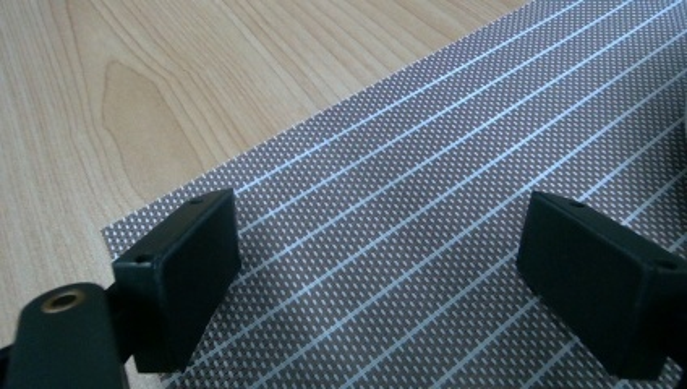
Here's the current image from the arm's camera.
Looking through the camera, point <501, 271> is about 3.9 in away.
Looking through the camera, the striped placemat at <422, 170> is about 4.5 in away.
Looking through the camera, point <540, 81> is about 5.2 in away.
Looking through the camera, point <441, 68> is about 5.3 in away.
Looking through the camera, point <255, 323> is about 3.7 in away.
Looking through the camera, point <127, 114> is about 5.2 in away.
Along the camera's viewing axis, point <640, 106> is 4.9 in out.
